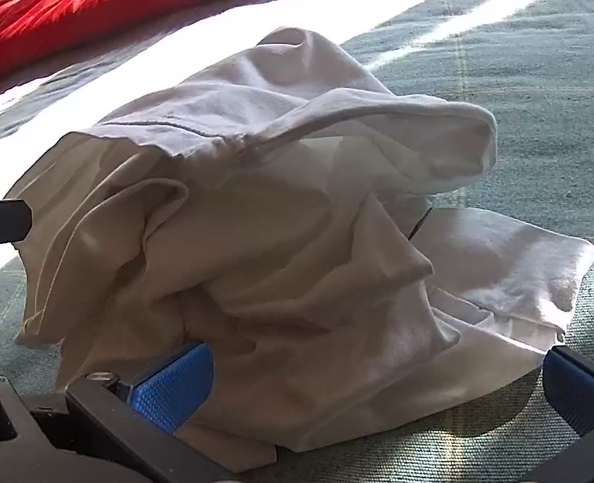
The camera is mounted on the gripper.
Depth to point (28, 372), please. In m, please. 0.291 metres
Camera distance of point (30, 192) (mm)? 268 millimetres
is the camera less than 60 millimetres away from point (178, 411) no
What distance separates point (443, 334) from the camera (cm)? 19.4 centimetres
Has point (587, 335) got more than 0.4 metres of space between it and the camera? no
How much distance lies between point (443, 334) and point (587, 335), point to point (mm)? 68 millimetres
